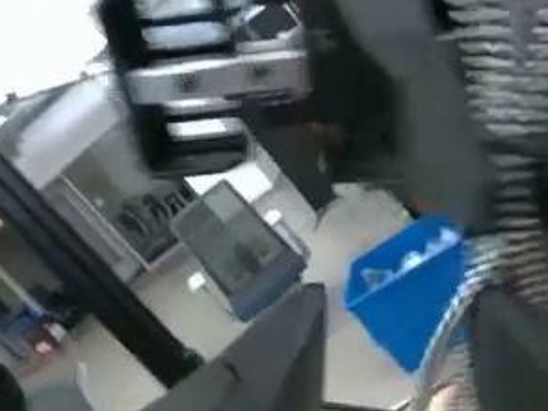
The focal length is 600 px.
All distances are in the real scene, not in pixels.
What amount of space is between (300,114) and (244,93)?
0.68 inches

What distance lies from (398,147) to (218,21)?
0.209ft

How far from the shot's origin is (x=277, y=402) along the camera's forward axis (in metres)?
0.064

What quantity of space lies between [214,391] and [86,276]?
1.814ft

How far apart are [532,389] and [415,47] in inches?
3.43

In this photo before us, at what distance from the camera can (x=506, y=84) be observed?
0.405ft

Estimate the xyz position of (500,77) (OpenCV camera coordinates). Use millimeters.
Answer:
(49, -28, 124)

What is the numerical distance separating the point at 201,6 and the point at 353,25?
4.9cm

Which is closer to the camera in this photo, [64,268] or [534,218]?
[534,218]

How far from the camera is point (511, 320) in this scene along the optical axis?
0.272 ft

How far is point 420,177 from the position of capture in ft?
0.465

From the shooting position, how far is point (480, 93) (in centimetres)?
12.5

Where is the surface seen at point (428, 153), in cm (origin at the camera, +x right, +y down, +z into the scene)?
(3.6, -1.2, 13.5)

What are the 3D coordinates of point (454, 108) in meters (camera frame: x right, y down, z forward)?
(0.040, -0.021, 0.128)

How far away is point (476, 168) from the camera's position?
0.389 feet

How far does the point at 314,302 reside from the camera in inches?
3.71

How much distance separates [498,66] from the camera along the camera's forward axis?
0.411ft

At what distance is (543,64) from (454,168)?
0.029 meters

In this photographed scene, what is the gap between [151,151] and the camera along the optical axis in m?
0.178
